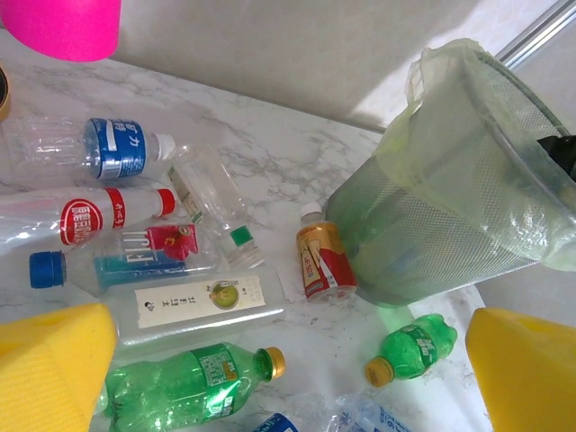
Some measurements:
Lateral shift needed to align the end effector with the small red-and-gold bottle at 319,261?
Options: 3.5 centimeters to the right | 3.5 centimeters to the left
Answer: 3.5 centimeters to the right
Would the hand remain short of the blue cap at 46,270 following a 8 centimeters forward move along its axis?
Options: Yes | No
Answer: Yes
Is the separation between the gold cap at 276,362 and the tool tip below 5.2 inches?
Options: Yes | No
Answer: No
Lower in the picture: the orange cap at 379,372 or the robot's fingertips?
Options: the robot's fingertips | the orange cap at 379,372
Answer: the orange cap at 379,372
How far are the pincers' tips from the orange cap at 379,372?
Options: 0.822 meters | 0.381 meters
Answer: 0.381 meters
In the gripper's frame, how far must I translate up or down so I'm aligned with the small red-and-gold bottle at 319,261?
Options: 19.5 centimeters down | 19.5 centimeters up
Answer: 19.5 centimeters down
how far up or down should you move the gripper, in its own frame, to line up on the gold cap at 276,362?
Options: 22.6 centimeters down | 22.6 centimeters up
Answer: 22.6 centimeters down
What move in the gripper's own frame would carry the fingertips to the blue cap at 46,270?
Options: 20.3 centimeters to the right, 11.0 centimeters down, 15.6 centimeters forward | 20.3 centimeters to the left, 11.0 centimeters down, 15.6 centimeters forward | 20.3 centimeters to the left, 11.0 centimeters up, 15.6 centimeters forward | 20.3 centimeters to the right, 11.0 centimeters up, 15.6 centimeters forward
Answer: 20.3 centimeters to the left, 11.0 centimeters down, 15.6 centimeters forward
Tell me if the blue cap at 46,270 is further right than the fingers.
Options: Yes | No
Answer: No
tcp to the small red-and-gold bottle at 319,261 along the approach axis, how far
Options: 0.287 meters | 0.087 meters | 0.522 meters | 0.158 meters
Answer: 0.287 meters
